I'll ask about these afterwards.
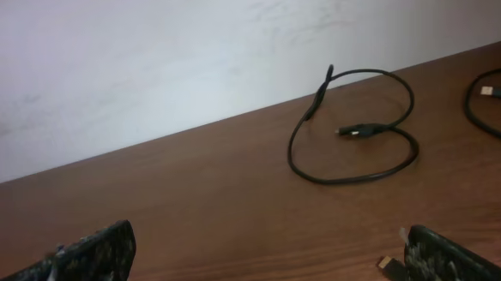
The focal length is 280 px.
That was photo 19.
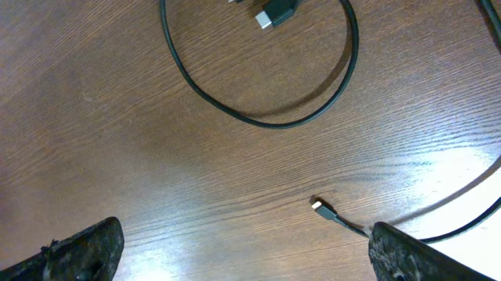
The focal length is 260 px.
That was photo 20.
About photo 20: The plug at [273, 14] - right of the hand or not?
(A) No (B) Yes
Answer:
B
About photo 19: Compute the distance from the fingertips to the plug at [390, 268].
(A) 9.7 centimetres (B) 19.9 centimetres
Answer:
B
